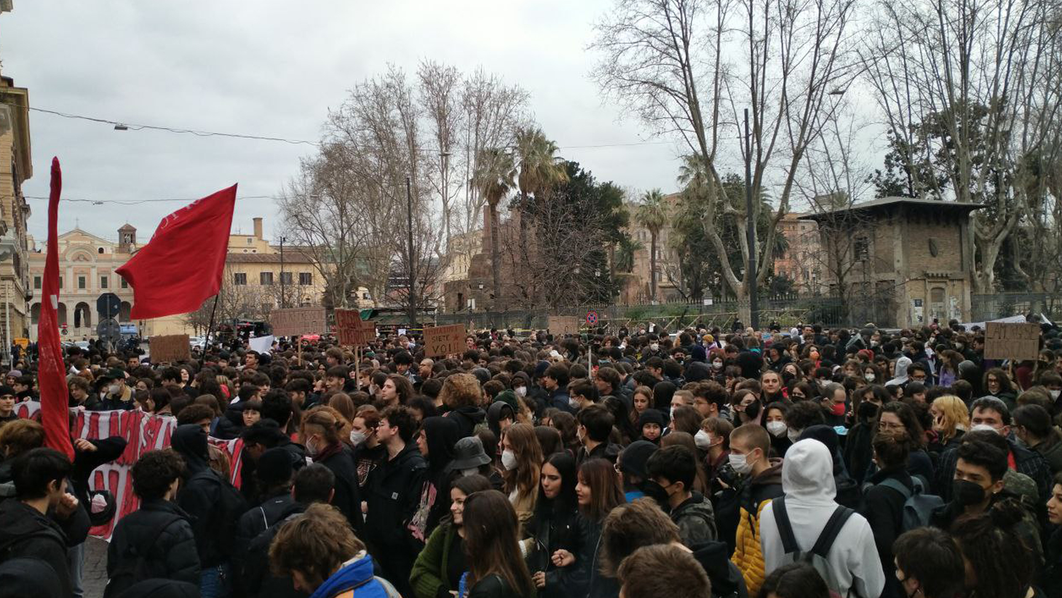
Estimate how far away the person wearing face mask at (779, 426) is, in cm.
648.4
